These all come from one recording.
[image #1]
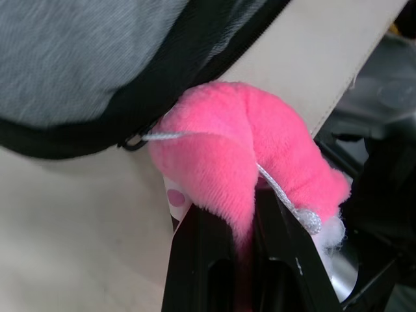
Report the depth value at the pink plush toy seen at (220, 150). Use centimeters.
6.9 centimeters

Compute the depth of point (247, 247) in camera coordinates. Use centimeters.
6.5 centimeters

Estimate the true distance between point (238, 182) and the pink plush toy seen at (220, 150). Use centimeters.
1.0 centimeters

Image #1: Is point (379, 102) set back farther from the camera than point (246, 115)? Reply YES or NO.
YES

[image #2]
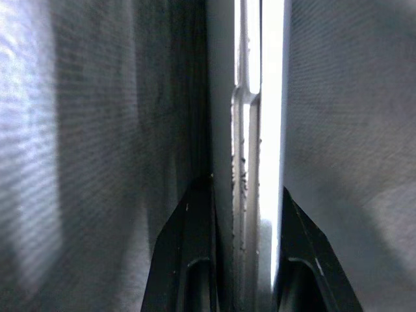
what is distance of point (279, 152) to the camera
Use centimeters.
5.6 centimeters

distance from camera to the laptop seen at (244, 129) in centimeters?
5.5 centimeters

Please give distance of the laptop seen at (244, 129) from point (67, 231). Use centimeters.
5.0 centimeters

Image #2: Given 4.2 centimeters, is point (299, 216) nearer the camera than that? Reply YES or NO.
NO

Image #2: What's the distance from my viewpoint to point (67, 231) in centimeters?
6.4 centimeters

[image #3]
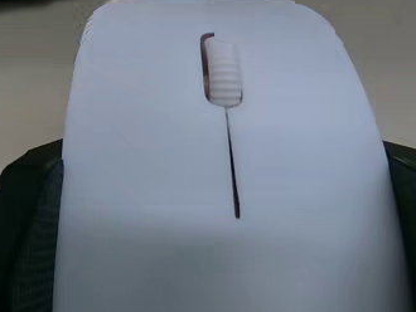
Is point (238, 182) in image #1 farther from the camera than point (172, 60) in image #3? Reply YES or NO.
NO

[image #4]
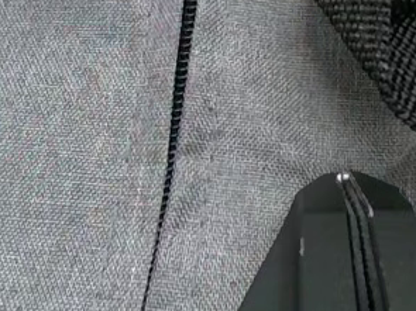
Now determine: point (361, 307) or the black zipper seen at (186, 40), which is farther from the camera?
the black zipper seen at (186, 40)

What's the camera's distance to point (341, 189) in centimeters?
8.0 centimeters

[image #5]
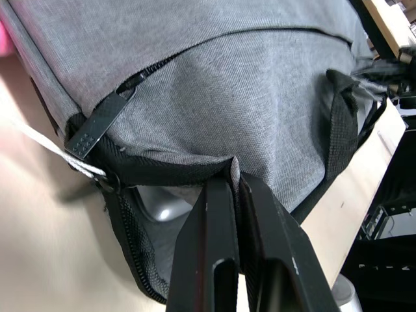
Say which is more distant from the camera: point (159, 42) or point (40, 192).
point (40, 192)

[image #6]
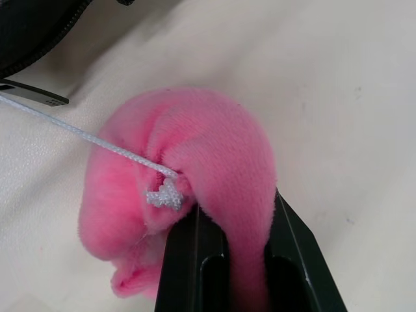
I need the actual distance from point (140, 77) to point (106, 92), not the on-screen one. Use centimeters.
1.4 centimeters

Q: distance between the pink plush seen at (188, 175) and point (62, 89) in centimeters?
6.9 centimeters

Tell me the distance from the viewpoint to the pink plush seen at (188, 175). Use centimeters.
6.8 centimeters

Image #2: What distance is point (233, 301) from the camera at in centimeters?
6.7 centimeters

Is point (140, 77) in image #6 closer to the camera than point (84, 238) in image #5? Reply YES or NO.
YES

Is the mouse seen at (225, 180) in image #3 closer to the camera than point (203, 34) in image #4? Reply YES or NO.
YES

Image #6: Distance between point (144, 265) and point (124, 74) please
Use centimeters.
7.2 centimeters

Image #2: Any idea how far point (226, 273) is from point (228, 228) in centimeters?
1.3 centimeters

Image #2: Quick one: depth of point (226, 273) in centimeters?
6.6 centimeters

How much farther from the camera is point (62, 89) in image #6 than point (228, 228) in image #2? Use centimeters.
3.8 centimeters

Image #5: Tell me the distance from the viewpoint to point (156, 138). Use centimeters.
10.3 centimeters

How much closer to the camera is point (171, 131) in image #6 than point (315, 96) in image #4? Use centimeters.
3.2 centimeters

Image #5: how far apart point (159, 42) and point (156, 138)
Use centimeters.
4.2 centimeters

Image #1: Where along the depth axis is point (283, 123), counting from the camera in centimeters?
9.1 centimeters

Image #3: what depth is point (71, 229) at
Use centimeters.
7.1 centimeters

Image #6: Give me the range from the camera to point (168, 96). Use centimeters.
8.5 centimeters

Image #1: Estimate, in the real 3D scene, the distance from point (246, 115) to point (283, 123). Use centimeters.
1.6 centimeters

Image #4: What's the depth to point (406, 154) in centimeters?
9.5 centimeters

